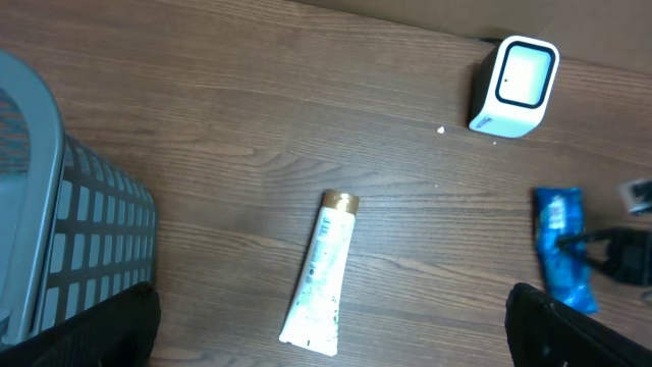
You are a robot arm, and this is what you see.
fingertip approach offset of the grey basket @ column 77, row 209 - 14 centimetres
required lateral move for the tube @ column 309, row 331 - left
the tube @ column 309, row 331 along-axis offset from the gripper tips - 23 centimetres
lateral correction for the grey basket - left: 18 centimetres
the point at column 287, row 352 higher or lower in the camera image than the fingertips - lower
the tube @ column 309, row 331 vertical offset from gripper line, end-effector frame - down: 29 centimetres
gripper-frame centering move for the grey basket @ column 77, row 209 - left: 18 centimetres; down: 5 centimetres
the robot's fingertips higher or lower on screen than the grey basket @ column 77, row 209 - lower
